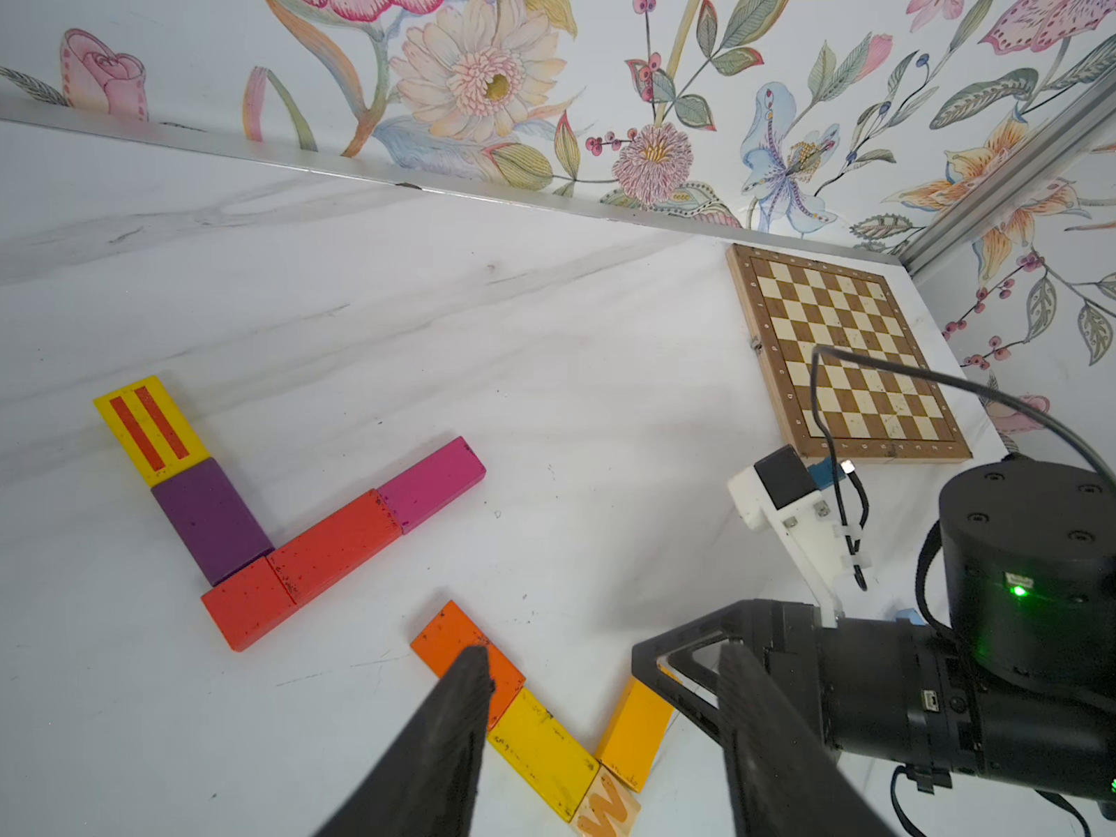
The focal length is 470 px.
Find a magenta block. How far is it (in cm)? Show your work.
Position in the image: (433, 479)
Endpoints: (419, 462), (447, 505)
Apparent size = √((447 - 419)² + (505 - 462)²) = 51 px
Physical size ≈ 3.0 cm
Distance = focal length × physical size / apparent size = 470 × 3.0 / 51 = 27.6 cm
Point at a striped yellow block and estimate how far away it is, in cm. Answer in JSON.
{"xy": [151, 427], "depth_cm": 25.1}
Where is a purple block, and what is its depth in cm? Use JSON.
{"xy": [209, 517], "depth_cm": 24.3}
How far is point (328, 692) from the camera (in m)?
0.240
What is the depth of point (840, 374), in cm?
48.6
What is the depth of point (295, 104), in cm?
38.2
